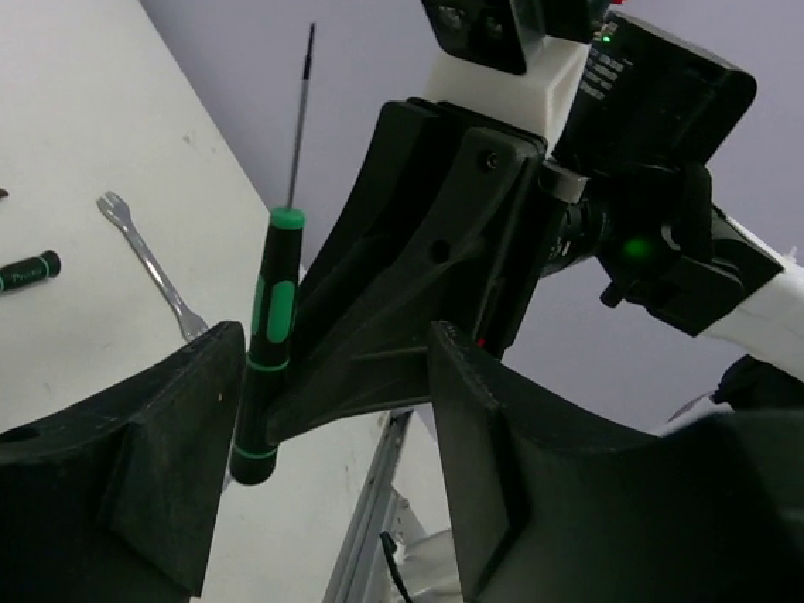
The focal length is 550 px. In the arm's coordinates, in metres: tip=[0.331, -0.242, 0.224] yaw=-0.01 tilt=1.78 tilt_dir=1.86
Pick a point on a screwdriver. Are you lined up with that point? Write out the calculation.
Screwdriver: pixel (253, 458)
Where the gripper would land if lowered vertically: left of the image
Error right in the image ~ 0.027 m
Error up in the image ~ 0.003 m
Image right, in the arm's axes = (cos(yaw), sin(yaw)) = (cos(-0.01), sin(-0.01)) = (1.000, -0.010)
Image up, in the arm's axes = (-sin(yaw), cos(yaw)) = (0.010, 1.000)
Move = error right * image right + error up * image up = 0.027 * (1.000, -0.010) + 0.003 * (0.010, 1.000) = (0.027, 0.003) m
Target = tip + move = (0.331, -0.242) + (0.027, 0.003) = (0.358, -0.239) m
Distance to move = sqrt(0.027**2 + 0.003**2) = 0.027 m
Lined up (within 0.02 m)? 0.027 >= 0.02, so no
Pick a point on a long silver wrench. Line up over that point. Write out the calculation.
Long silver wrench: pixel (115, 208)
Where the gripper would land if lowered vertically: left of the image
Error right in the image ~ -0.035 m, after correcting for the viewing angle (in raw pixels, the point is right of the landing spot)
Error up in the image ~ 0.320 m
Image right, in the arm's axes = (cos(yaw), sin(yaw)) = (cos(-0.01), sin(-0.01)) = (1.000, -0.010)
Image up, in the arm's axes = (-sin(yaw), cos(yaw)) = (0.010, 1.000)
Move = error right * image right + error up * image up = -0.035 * (1.000, -0.010) + 0.320 * (0.010, 1.000) = (-0.032, 0.320) m
Target = tip + move = (0.331, -0.242) + (-0.032, 0.320) = (0.299, 0.078) m
Distance to move = sqrt((-0.032)**2 + 0.320**2) = 0.322 m
Already lined up (within 0.02 m)? 0.322 >= 0.02, so no
